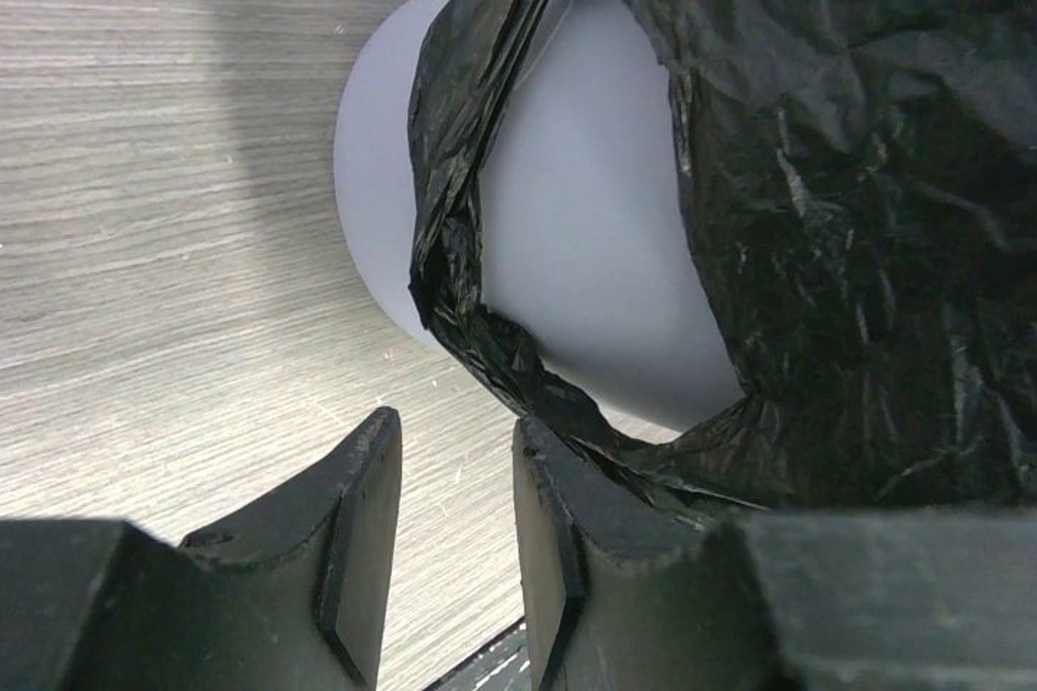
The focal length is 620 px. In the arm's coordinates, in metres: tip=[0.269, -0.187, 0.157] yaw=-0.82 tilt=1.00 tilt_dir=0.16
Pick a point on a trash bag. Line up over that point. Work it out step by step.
Trash bag: at (874, 114)
Going straight down, the gripper lands at: (233, 368)
Error right in the image ≈ 0.021 m
Error up in the image ≈ 0.059 m
Image right, in the arm's axes = (cos(yaw), sin(yaw)) = (cos(-0.82), sin(-0.82)) = (0.682, -0.731)
Image up, in the arm's axes = (-sin(yaw), cos(yaw)) = (0.731, 0.682)
Move = error right × image right + error up × image up = 0.021 × (0.682, -0.731) + 0.059 × (0.731, 0.682) = (0.057, 0.025) m
Target = tip + move = (0.269, -0.187) + (0.057, 0.025) = (0.326, -0.162) m
Distance to move = √(0.057² + 0.025²) = 0.062 m
Lined up to begin with (within 0.02 m)? 0.062 ≥ 0.02, so no
